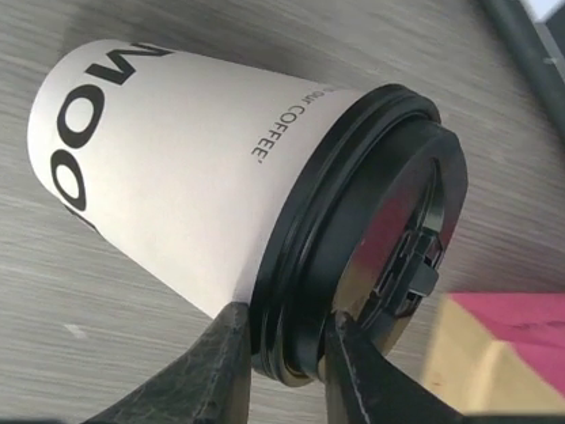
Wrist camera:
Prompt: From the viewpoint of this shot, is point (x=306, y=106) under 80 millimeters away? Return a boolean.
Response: False

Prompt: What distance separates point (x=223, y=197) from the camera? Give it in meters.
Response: 0.140 meters

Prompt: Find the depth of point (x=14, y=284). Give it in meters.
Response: 0.250 meters

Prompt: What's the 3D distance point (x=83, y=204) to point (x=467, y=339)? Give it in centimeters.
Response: 20.1 centimeters

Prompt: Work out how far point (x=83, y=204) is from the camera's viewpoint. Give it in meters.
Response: 0.179 meters

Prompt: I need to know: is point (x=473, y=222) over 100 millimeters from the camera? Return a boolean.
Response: True

